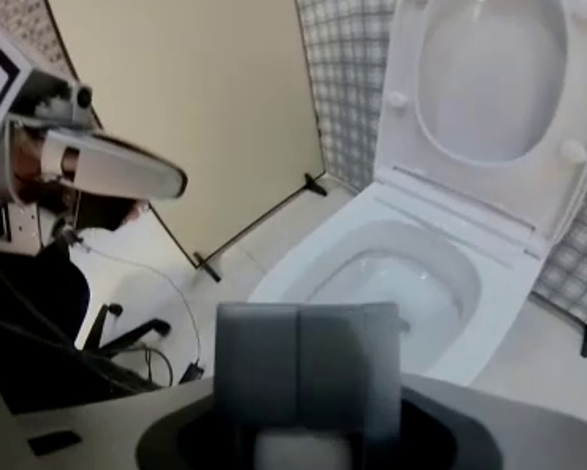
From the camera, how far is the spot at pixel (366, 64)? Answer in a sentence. The estimated depth of the spot at pixel (366, 64) from the camera is 69.3 cm.
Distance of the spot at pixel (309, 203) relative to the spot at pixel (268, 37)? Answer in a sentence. The direct distance between the spot at pixel (268, 37) and the spot at pixel (309, 203) works out to 77.2 cm.
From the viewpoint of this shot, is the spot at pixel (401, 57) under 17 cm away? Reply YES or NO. NO.
